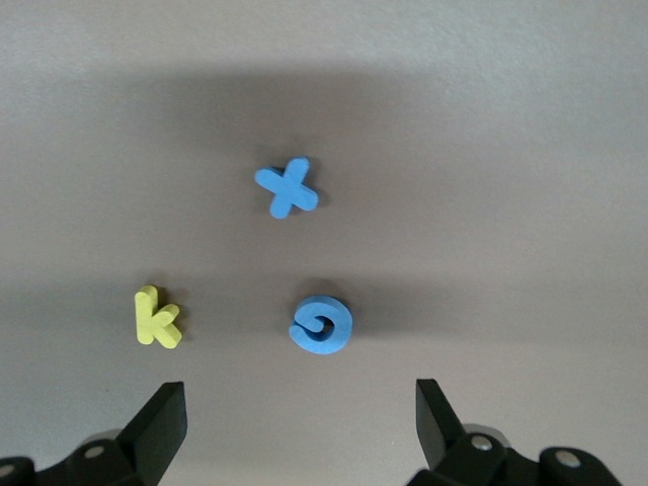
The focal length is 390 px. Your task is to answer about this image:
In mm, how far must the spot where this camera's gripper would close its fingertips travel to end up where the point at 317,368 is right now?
59

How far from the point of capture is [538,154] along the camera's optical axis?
169mm

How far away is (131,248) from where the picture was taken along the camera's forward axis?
201 millimetres

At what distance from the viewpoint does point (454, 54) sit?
15.6 cm

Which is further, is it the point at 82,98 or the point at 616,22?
the point at 82,98

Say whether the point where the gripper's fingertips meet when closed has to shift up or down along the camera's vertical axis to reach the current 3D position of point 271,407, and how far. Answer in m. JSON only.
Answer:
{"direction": "down", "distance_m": 0.038}

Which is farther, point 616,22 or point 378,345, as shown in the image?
point 378,345

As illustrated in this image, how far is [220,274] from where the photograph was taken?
0.203 m

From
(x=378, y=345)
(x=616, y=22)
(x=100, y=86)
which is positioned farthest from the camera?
(x=378, y=345)

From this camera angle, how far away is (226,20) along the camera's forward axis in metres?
0.158

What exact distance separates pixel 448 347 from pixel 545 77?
0.136m

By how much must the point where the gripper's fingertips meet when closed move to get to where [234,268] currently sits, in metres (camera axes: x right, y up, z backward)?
(-0.036, 0.047, -0.038)

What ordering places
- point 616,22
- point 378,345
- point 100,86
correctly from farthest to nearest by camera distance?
point 378,345
point 100,86
point 616,22

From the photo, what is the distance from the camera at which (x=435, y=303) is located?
20.0cm

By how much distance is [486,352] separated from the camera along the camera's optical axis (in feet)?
0.687

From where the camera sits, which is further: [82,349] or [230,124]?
[82,349]

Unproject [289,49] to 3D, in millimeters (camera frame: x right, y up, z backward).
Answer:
(-15, 80, -160)

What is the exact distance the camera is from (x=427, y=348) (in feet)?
0.692

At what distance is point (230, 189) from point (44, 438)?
0.224m

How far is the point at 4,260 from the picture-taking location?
0.209 metres

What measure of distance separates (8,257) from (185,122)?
12.8 cm

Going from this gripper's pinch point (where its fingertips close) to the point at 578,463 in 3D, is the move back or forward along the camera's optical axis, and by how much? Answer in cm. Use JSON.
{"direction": "back", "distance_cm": 7.2}

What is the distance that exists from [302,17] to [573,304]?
0.184m

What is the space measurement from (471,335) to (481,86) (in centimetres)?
12.3

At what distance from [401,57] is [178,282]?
153 mm

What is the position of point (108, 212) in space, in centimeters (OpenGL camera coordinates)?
(-10.9, 1.6, -19.4)

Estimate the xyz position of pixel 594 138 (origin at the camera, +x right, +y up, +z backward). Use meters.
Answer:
(0.114, 0.045, -0.165)
